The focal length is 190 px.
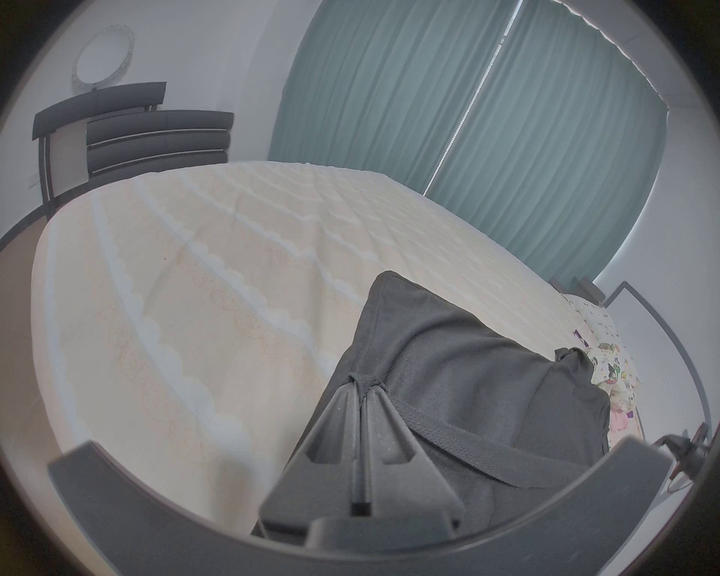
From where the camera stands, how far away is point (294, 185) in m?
0.379

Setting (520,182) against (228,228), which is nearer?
(228,228)

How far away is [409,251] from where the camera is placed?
12.69 inches

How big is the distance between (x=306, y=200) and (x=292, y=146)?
193.7 centimetres

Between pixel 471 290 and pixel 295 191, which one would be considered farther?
pixel 295 191

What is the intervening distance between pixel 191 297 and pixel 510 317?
0.455m

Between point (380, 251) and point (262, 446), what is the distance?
0.847 ft

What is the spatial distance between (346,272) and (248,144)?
2165 millimetres

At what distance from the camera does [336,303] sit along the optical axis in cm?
17.5

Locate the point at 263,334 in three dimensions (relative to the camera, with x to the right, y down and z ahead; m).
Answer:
(-0.066, 0.032, 0.124)

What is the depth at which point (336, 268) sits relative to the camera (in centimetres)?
21.1

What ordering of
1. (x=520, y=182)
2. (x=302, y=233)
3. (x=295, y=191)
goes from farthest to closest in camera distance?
(x=520, y=182) > (x=295, y=191) > (x=302, y=233)

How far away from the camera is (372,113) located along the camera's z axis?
4.088 ft

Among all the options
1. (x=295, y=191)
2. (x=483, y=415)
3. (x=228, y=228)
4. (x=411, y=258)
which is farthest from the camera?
(x=295, y=191)

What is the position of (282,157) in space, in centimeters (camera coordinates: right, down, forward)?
(-80.9, -139.4, 176.1)

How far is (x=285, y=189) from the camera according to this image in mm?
344

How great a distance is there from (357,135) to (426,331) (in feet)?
5.943

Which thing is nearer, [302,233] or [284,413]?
[284,413]

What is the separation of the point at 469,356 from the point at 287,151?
230.4 cm

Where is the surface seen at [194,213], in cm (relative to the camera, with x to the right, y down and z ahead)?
(-20.5, -9.4, 18.9)

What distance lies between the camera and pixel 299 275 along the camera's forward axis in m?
0.179

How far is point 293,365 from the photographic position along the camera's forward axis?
0.117 metres

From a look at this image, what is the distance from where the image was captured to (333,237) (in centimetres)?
26.0
